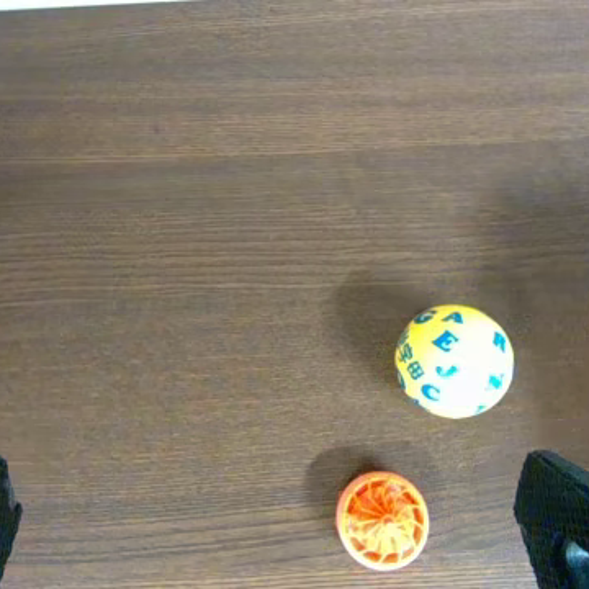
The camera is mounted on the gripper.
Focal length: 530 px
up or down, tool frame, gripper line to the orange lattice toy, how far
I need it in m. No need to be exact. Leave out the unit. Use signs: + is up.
-0.17
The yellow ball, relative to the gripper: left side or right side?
right
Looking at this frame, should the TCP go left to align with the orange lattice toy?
nope
